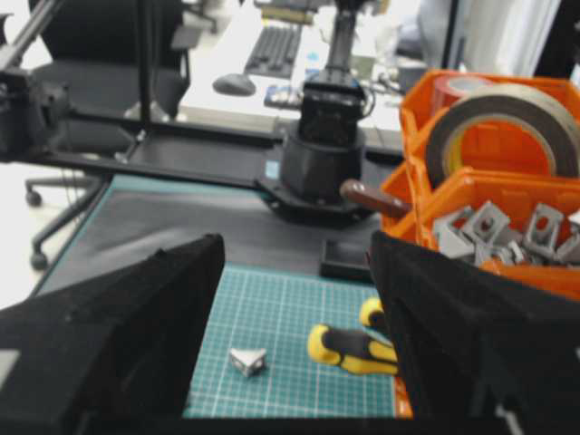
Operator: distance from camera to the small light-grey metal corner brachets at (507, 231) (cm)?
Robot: 38.5
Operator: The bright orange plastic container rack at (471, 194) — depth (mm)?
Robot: 398
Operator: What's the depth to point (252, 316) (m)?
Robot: 0.666
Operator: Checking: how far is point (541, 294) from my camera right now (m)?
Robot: 0.095
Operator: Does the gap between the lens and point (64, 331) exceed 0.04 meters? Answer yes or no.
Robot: yes
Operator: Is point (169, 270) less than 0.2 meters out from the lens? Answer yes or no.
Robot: yes
